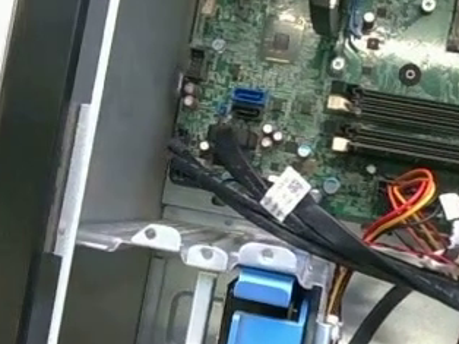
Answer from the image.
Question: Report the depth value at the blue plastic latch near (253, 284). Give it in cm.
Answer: ~16.9 centimetres

